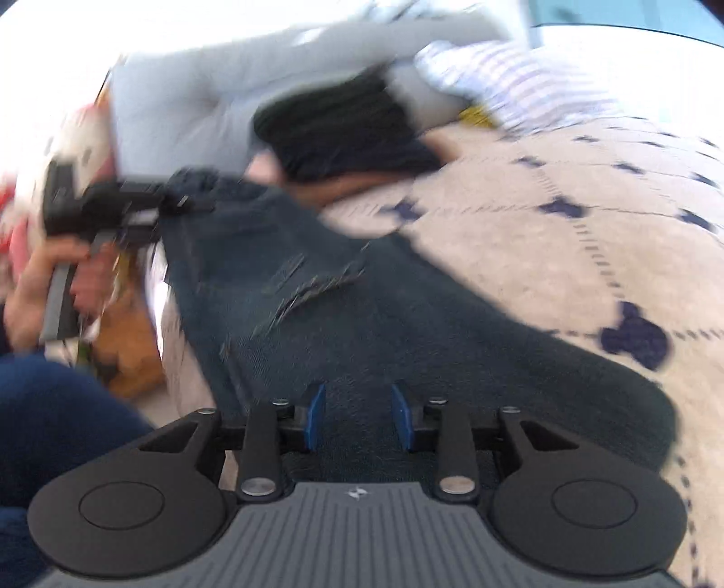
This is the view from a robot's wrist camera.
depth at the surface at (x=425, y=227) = 14.7 inches
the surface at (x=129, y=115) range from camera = 20.8 inches
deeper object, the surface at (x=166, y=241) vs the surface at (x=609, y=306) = the surface at (x=166, y=241)
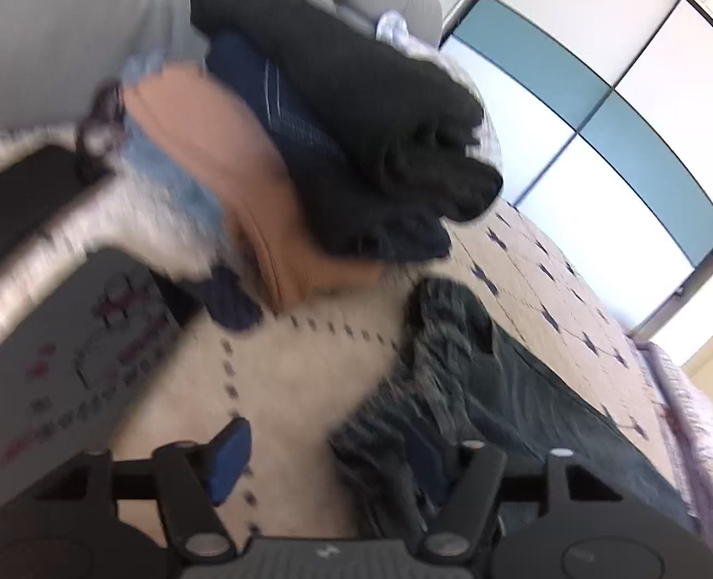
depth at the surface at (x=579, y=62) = 57.2 inches
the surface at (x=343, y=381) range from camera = 10.0 inches
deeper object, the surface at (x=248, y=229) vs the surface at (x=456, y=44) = the surface at (x=456, y=44)
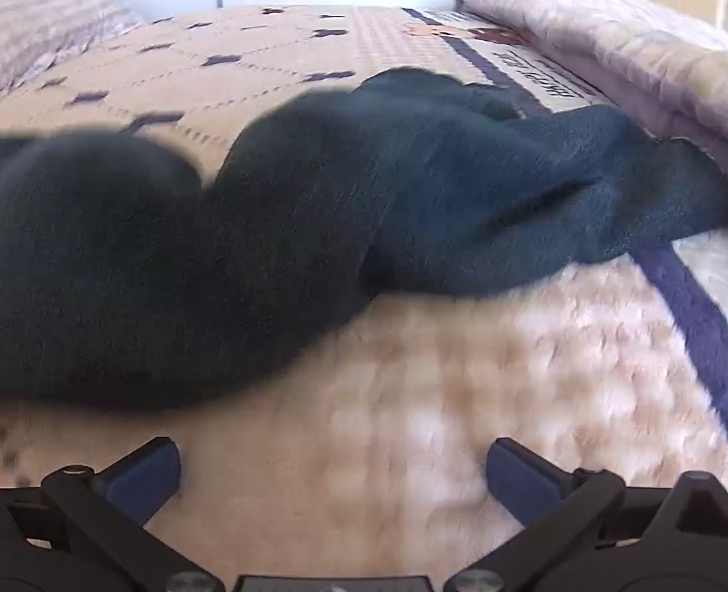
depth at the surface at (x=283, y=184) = 6.5 inches
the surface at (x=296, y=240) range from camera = 6.4 inches
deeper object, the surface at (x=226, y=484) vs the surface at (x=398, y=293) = the surface at (x=398, y=293)
